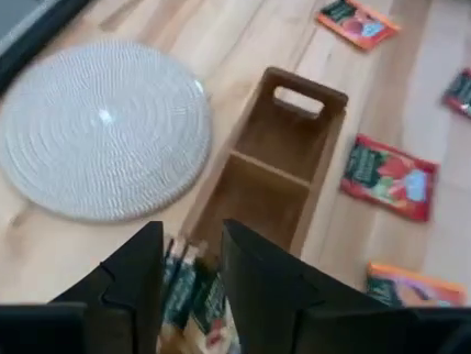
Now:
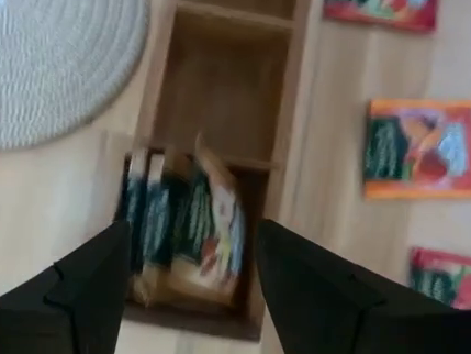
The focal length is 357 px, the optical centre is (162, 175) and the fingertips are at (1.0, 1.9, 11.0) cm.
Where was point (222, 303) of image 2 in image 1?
out of view
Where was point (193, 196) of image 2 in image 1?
[213, 281]
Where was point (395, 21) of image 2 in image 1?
[396, 207]
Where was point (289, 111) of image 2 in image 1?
[299, 245]
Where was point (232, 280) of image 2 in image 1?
out of view
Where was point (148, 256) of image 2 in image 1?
[169, 316]
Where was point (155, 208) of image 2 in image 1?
[182, 283]
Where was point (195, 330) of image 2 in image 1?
out of view
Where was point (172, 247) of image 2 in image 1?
[189, 311]
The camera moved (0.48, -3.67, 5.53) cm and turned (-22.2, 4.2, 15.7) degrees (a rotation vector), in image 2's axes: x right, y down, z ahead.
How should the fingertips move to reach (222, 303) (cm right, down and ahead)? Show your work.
In image 1: out of view, so can't triangulate
Depth ~ 16.1 cm
Right of the camera = (x - centre x) * depth / focal length = (222 - 162) * 16.1 / 357 = 2.7 cm
Down from the camera = (y - centre y) * depth / focal length = (303 - 175) * 16.1 / 357 = 5.8 cm
From the fingertips = (right, down, depth) - fingertips = (2.7, 5.8, 16.1) - (1.0, 1.9, 11.0) = (1.7, 3.9, 5.1) cm
Between the fingers? no
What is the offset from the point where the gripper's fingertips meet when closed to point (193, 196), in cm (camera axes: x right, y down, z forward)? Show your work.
In image 1: (213, 281)
Lens distortion: small
Corrected for the turn = (213, 281) rotated by (22.2, -4.2, -15.7) degrees = (192, 127)
Disparity in y = 127 - 196 = -69 px
Pixels from centre = 127 - 175 = -48 px
Depth = (focal length * move down - pixels from centre * move ahead) / disparity = (357 * (-3.67) - (-48) * 5.53) / (-69) = (-1310.19 - (-265.44)) / (-69) = -1044.75 / (-69) = 15.1 cm
Right of the camera = (x - centre x) * depth / focal length = (193 - 162) * 15.1 / 357 = 1.3 cm
Down from the camera = (y - centre y) * depth / focal length = (196 - 175) * 15.1 / 357 = 0.9 cm
From the fingertips = (right, down, depth) - fingertips = (1.3, 0.9, 15.1) - (1.0, 1.9, 11.0) = (0.3, -1.0, 4.1) cm
Between the fingers? no
